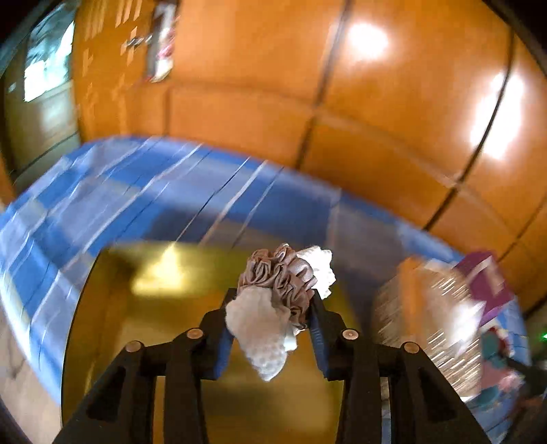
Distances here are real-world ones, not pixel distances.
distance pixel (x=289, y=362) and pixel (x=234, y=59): 21.1 inches
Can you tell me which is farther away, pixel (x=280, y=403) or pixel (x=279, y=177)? pixel (x=279, y=177)
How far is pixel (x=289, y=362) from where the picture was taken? 7.7 inches
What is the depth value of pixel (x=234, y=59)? 12.6 inches
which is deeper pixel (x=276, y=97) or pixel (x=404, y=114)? pixel (x=276, y=97)
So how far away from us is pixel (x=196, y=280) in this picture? 9.4 inches
